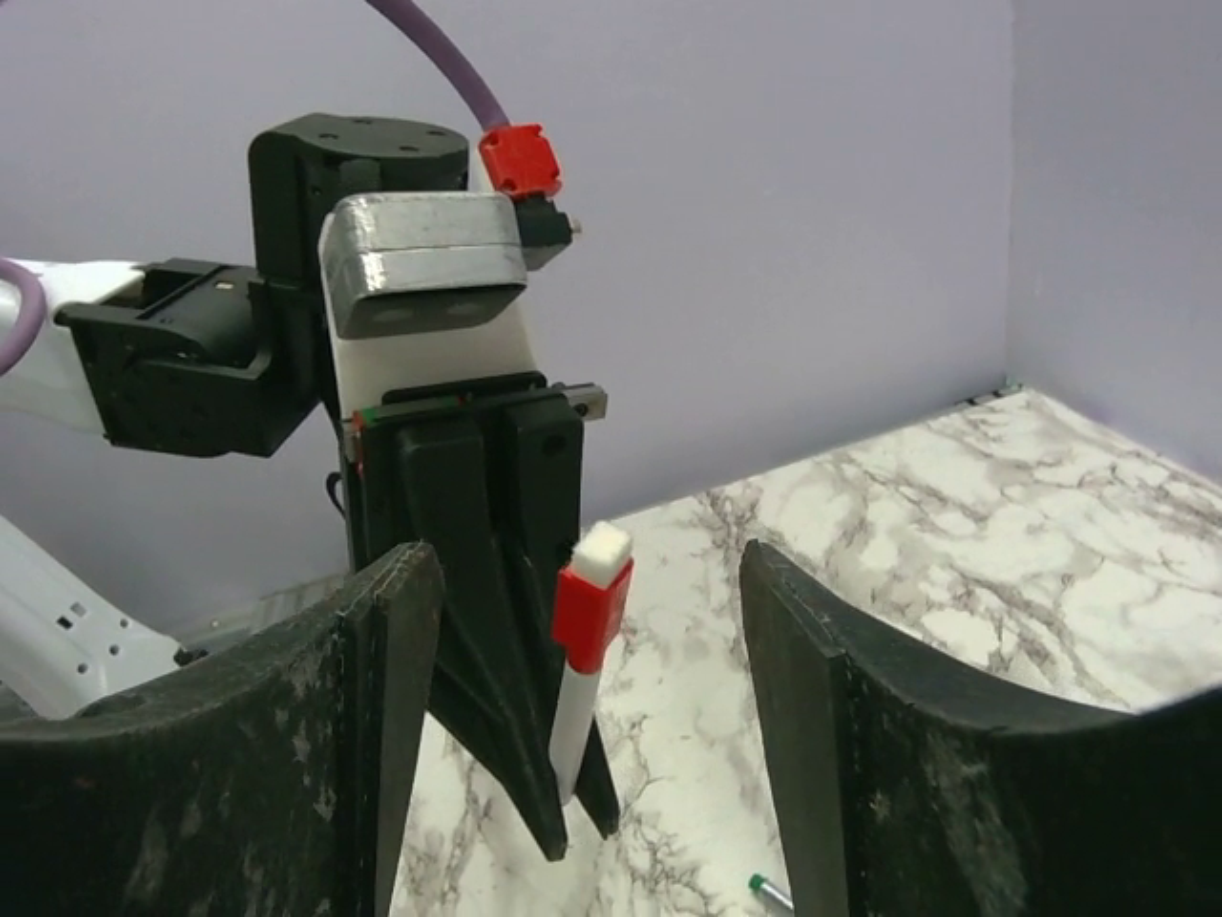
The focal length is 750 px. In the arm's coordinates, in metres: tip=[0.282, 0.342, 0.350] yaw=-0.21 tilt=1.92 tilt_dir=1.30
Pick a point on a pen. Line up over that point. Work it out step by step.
Pen: at (592, 587)
Spot straight below the gripper: (592, 580)
Error right in the picture ≈ 0.000 m
Error up in the picture ≈ 0.002 m
Picture right, in the arm's axes = (cos(yaw), sin(yaw)) = (cos(-0.21), sin(-0.21)) = (0.978, -0.208)
Picture up, in the arm's axes = (-sin(yaw), cos(yaw)) = (0.208, 0.978)
Move = error right × picture right + error up × picture up = 0.000 × (0.978, -0.208) + 0.002 × (0.208, 0.978) = (0.000, 0.002) m
Target = tip + move = (0.282, 0.342) + (0.000, 0.002) = (0.282, 0.344) m
Length of the move = √(0.000² + 0.002²) = 0.002 m
Lined up already (within 0.02 m)? 0.002 < 0.02, so yes
